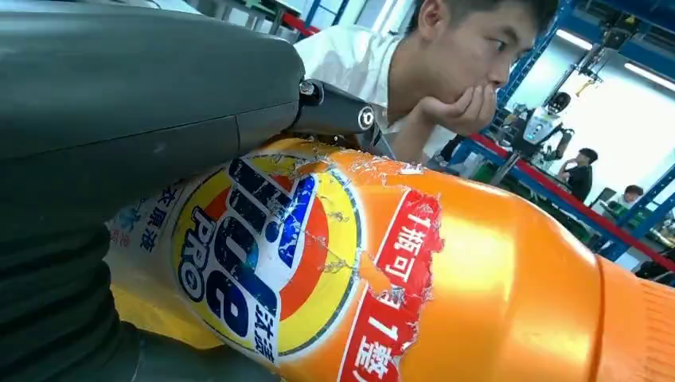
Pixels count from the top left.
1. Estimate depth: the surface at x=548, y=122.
Maybe 3.239 m.
